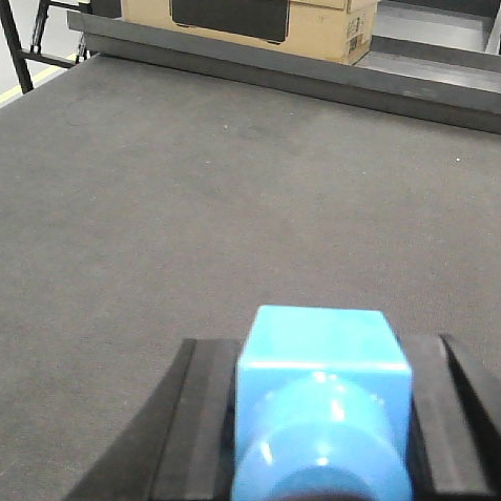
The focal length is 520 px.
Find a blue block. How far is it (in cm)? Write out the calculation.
Location: (322, 388)
Endpoints: (236, 405), (410, 405)
Apparent size = 410 - 236 = 174 px
Real size ≈ 3.1 cm
Distance from the camera = focal length · real size / apparent size = 520 · 3.1 / 174 = 9.3 cm
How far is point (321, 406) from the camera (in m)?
0.086
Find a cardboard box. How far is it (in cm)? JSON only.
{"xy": [330, 30], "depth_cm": 98.2}
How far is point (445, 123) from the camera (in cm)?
99.2
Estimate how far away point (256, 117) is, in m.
0.963
